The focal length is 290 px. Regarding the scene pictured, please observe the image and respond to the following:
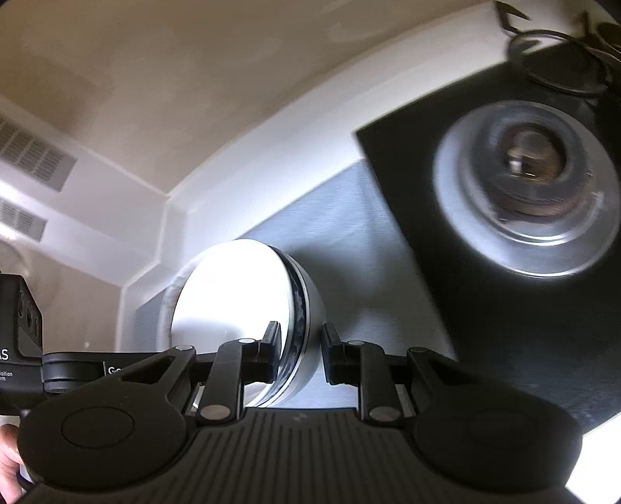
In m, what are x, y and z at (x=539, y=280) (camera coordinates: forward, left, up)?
(0.172, -0.190, -0.018)

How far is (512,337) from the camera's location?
0.568 ft

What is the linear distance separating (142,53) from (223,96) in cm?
14.5

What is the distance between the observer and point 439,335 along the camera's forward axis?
20.9 centimetres

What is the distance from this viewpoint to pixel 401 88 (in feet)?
1.089

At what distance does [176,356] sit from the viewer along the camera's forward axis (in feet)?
0.260

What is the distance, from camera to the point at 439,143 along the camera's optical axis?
0.890 ft

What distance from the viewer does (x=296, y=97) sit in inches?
15.01

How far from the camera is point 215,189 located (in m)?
0.507

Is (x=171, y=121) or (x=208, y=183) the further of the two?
(x=208, y=183)

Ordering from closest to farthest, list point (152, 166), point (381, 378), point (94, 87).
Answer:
point (381, 378) → point (94, 87) → point (152, 166)

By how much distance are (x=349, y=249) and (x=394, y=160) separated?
11.6cm

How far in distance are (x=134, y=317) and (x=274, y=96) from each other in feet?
1.573

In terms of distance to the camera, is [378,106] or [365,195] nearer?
[365,195]

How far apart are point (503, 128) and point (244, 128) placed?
0.372 metres

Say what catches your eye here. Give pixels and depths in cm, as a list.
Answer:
- grey counter [349,217]: 30.4 cm

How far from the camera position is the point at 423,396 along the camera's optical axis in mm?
65

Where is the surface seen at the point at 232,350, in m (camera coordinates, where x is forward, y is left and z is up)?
(0.088, 0.022, -0.030)
